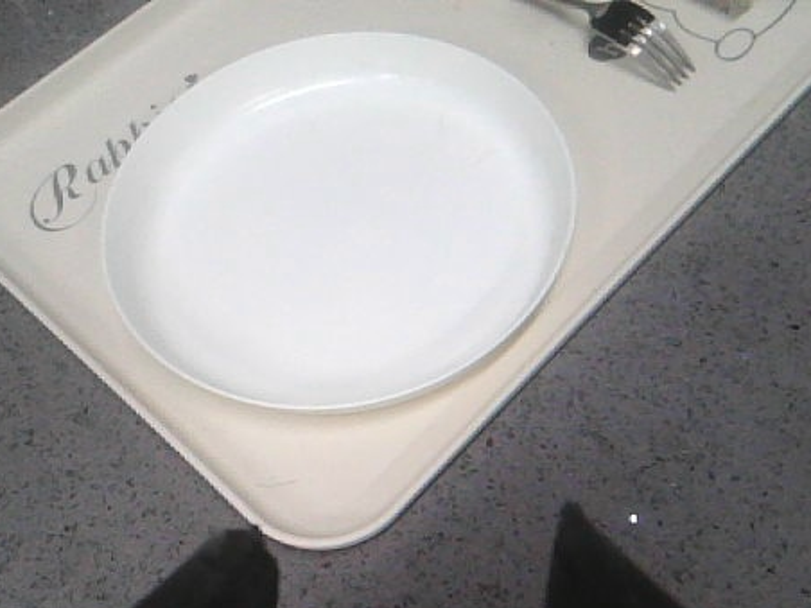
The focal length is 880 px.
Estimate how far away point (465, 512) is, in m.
0.296
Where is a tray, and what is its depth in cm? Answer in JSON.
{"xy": [20, 187], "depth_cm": 38.7}
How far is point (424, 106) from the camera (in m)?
0.384
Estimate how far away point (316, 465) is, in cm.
30.9
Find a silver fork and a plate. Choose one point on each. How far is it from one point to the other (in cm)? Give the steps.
Silver fork: pixel (610, 43), depth ≈ 39.3 cm
Plate: pixel (340, 223), depth ≈ 35.8 cm
Difference in the image plane ≈ 14.6 cm
Depth difference = 39.3 − 35.8 = 3.5 cm
Total distance = √(difference in the image plane² + depth difference²) = √(14.6² + 3.5²) = 15.0 cm
